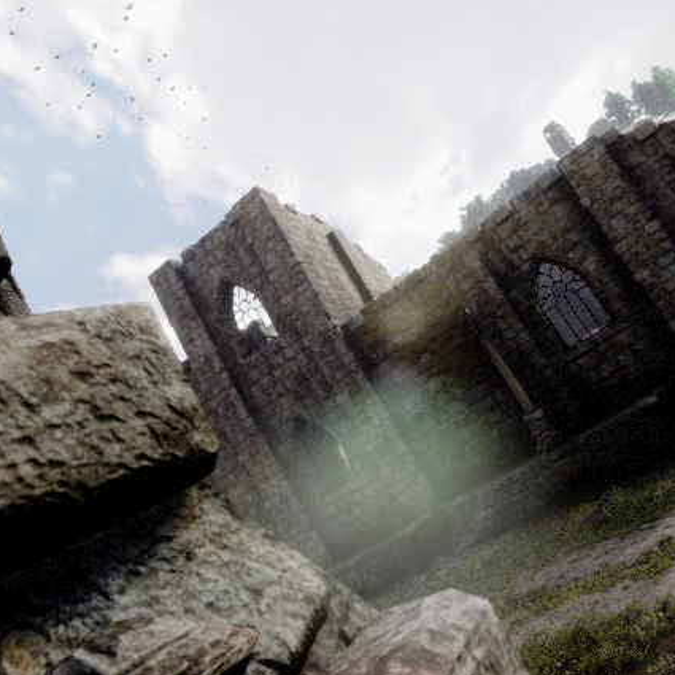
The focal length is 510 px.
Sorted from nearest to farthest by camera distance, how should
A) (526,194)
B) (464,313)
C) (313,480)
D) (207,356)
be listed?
(464,313) < (526,194) < (313,480) < (207,356)

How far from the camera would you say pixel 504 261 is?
15487 mm

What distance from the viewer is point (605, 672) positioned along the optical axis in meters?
6.13

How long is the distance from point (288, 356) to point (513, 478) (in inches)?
359

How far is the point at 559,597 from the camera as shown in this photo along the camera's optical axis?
843 cm

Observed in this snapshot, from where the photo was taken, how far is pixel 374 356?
17.5 m

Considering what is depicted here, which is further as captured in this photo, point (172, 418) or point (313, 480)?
point (313, 480)

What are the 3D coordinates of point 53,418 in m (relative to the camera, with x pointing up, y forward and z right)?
(-0.16, 1.08, -0.55)

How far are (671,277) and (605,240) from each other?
2073 mm

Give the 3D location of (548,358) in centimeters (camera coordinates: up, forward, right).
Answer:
(-65, 1496, 654)

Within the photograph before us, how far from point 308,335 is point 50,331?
17.0 metres

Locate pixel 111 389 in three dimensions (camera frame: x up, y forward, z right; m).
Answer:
(-0.12, 1.19, -0.49)

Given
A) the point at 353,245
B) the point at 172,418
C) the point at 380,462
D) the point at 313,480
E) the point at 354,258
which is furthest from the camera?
the point at 353,245

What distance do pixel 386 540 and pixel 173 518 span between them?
1552cm

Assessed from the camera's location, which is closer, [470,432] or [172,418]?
[172,418]

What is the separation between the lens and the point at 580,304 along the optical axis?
27.5 meters

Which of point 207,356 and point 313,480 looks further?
point 207,356

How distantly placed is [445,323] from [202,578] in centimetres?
1572

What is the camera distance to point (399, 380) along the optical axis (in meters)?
17.1

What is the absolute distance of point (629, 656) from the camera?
236 inches

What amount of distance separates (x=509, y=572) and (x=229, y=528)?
11.2m

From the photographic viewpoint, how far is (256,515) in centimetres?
1970

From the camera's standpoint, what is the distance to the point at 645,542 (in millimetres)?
8501
